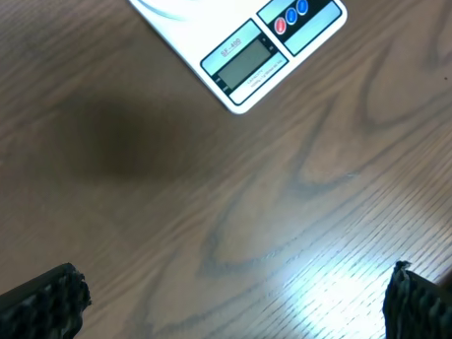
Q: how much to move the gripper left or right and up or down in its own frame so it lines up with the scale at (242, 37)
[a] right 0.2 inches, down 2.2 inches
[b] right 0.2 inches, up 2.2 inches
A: b
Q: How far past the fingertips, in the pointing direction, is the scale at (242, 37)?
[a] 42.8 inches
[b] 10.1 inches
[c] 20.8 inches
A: b
